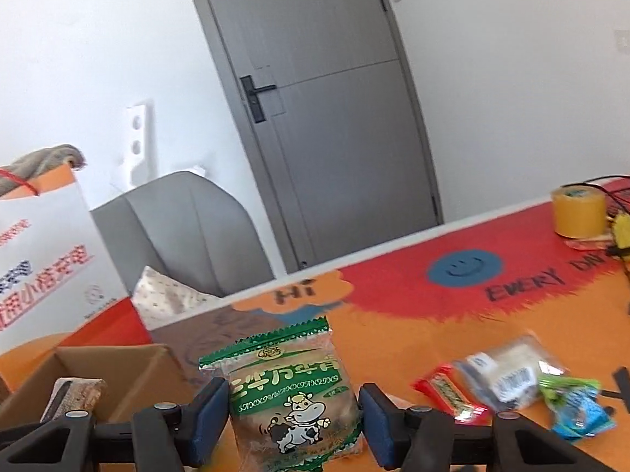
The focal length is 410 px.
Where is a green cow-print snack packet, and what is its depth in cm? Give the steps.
Position in the image: (294, 410)
Opposite edges: (231, 418), (350, 387)
Span in pixels = sqrt((350 - 231)^2 + (418 - 387)^2) = 123 px
Real span ≈ 4.0 cm
Distance from the camera = focal length * real span / span in pixels = 410 * 4.0 / 123 = 13.3 cm
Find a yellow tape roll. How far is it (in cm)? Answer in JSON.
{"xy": [579, 208], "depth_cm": 40.4}
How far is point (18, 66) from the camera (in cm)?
147.1
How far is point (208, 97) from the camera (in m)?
1.69
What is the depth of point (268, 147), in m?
1.82
